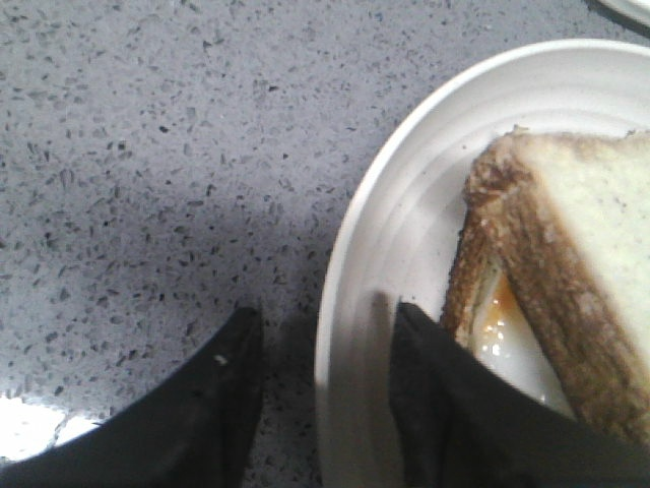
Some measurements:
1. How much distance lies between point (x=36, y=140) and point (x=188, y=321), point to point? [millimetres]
about 60 millimetres
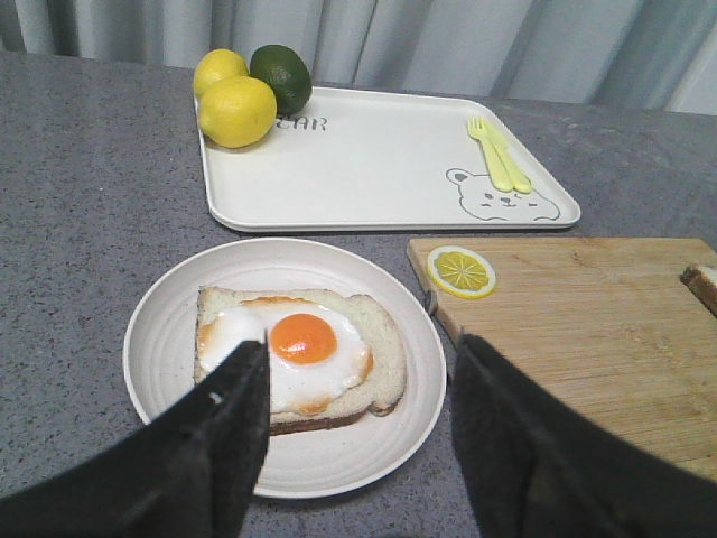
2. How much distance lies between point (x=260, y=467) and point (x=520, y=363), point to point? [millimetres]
about 311 millimetres
